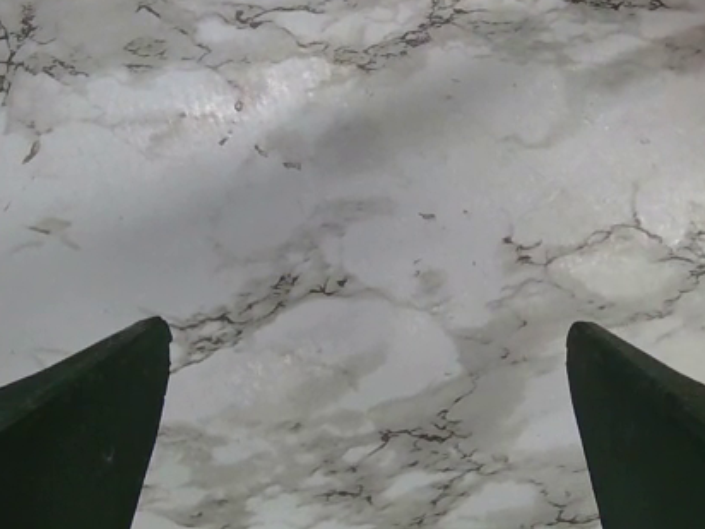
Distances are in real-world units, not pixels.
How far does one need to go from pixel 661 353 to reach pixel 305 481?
156 millimetres

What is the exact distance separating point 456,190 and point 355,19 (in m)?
0.07

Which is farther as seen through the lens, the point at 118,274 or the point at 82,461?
the point at 118,274

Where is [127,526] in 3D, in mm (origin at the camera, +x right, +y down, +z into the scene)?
(-43, 50, 131)

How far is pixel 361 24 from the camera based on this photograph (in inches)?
9.44

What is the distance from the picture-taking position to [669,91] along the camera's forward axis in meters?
0.25

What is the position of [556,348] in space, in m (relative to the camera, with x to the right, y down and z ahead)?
(0.083, 0.034, 0.268)

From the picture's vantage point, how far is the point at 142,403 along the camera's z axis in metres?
0.14

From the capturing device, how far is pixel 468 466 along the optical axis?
0.908ft

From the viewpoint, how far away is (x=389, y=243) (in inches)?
10.09

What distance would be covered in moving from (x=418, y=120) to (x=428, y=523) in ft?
0.54

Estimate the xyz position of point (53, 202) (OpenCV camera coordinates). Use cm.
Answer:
(-10.7, -2.2, 24.7)

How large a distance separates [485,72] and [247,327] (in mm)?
131

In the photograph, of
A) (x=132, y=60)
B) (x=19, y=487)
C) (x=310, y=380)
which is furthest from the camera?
(x=310, y=380)

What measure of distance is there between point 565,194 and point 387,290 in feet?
0.26

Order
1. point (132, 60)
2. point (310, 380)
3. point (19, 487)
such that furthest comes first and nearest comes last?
point (310, 380) > point (132, 60) > point (19, 487)

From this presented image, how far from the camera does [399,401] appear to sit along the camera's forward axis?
269mm

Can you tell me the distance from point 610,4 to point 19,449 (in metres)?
0.24

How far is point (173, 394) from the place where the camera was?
0.26 metres

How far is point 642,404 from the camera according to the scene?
0.335ft

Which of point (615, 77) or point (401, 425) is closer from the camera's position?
point (615, 77)

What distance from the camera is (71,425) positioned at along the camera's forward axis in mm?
108

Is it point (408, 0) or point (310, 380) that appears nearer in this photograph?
point (408, 0)
